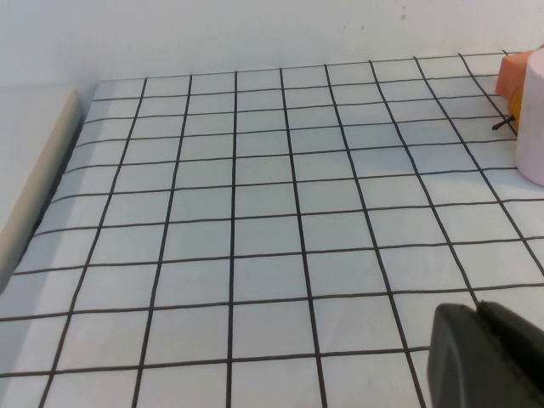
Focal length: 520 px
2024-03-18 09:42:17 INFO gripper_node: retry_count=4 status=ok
Estimate the real-world distance between the spot at pixel <324, 337> and the pale table edge strip at <34, 196>. Tell me briefly.
About 26.7 cm.
Please tell me the depth of the spot at pixel <493, 338> as seen from the camera. Tell me briefly.
About 9.2 cm.
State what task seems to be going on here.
No clear task is visible; the gripper is just over a mostly empty gridded surface.
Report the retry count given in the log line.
The retry count is 4.
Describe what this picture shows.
A white surface marked with a grid of black lines fills most of the view, with a few objects at the right edge and a dark gripper part in the lower right corner.
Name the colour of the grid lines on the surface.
Black
